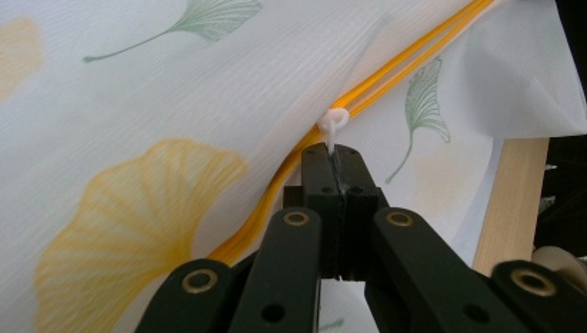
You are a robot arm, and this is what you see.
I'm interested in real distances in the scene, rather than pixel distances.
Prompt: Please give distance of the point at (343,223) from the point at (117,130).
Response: 6.9 cm

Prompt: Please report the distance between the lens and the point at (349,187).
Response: 8.3 cm

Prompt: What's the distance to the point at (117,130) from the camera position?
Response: 8.9 cm

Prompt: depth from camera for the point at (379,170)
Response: 15.0 cm

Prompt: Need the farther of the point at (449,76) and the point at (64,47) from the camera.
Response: the point at (449,76)

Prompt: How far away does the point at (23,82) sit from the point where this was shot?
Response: 10.1 cm

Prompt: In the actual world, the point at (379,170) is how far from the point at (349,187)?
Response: 7.2 cm

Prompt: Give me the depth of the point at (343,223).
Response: 8.2 cm

